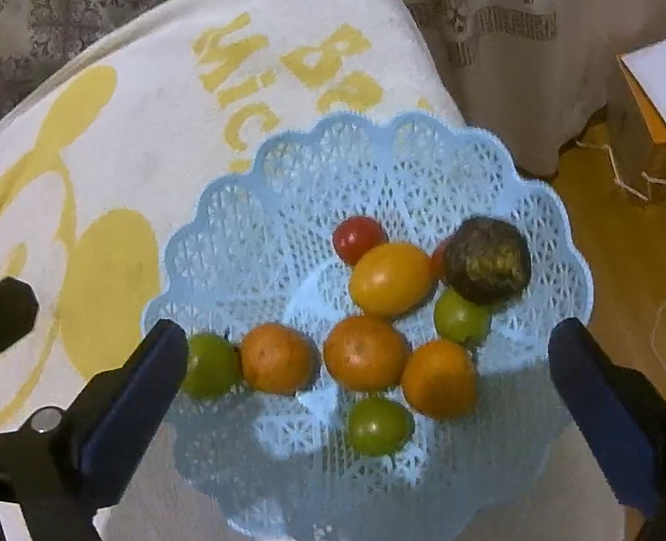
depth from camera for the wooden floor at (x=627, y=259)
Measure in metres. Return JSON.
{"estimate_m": 0.812}

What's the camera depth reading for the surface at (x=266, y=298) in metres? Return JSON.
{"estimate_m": 0.262}

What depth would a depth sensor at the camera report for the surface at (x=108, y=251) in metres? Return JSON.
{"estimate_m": 0.352}

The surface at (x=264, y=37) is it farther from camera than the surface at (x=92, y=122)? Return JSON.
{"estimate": false}

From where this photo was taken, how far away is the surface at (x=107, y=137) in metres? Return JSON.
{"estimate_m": 0.412}

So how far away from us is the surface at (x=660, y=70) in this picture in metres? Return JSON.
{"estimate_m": 0.641}

